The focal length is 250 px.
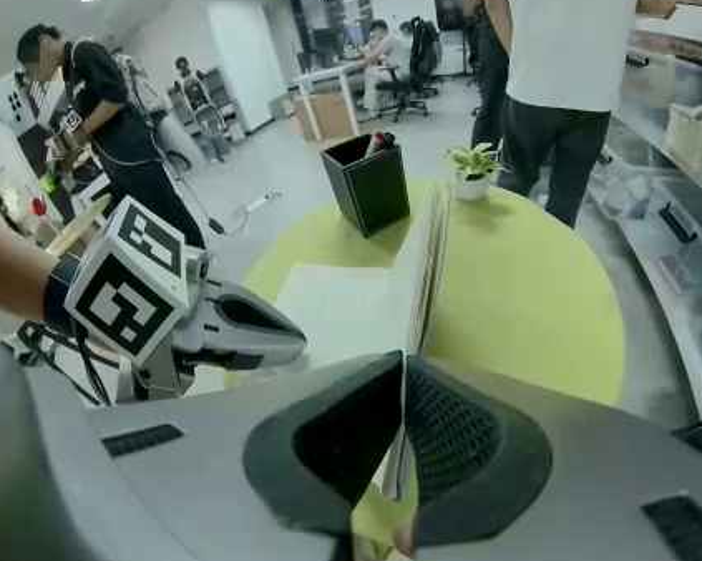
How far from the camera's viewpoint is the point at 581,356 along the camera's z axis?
0.598ft

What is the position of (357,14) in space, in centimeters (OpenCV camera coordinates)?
(-19.1, -509.9, 328.3)

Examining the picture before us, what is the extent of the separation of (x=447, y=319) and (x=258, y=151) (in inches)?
141.62

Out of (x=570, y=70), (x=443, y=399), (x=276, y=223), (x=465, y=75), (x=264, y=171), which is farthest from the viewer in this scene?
(x=465, y=75)

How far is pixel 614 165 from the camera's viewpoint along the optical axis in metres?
0.590

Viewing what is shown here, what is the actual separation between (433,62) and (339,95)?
3.873 ft

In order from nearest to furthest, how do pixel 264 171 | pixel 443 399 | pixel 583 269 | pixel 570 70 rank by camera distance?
1. pixel 443 399
2. pixel 583 269
3. pixel 570 70
4. pixel 264 171

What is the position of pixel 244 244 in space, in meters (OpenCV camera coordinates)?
(-0.746, -0.230, 1.741)

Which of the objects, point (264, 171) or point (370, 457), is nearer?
point (370, 457)

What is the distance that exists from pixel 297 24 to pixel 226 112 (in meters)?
2.605

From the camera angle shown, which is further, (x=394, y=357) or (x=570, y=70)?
(x=570, y=70)

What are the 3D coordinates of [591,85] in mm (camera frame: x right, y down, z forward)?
(620, -504, 337)

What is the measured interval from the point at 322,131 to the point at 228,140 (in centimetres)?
223.9

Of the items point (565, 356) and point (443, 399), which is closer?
point (443, 399)

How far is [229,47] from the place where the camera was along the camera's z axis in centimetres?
304.5

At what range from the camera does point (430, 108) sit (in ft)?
8.828

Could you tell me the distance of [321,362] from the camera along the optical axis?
0.894ft

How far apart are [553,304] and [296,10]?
21.464 feet

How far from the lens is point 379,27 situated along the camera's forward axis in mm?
2042

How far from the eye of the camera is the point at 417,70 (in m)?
2.140

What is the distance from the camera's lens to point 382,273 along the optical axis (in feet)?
1.060

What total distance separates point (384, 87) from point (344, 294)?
122.28 inches

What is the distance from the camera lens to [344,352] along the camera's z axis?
0.271 m
